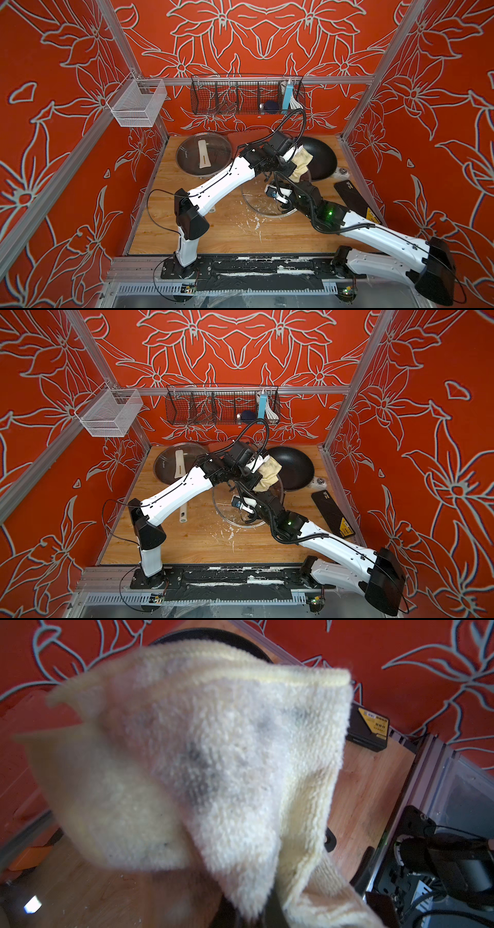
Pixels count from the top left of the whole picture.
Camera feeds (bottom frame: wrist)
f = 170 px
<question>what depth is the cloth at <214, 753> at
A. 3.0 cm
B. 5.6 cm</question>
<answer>B</answer>
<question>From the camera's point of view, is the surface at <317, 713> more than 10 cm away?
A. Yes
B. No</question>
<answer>B</answer>
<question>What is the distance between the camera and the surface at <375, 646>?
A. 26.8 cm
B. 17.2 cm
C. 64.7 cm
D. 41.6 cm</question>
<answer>D</answer>
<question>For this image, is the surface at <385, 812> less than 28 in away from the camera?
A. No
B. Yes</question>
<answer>B</answer>
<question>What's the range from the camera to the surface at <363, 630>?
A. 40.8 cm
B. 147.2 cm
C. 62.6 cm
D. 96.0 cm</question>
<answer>A</answer>
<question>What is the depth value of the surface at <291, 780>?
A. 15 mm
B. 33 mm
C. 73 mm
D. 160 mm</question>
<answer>C</answer>
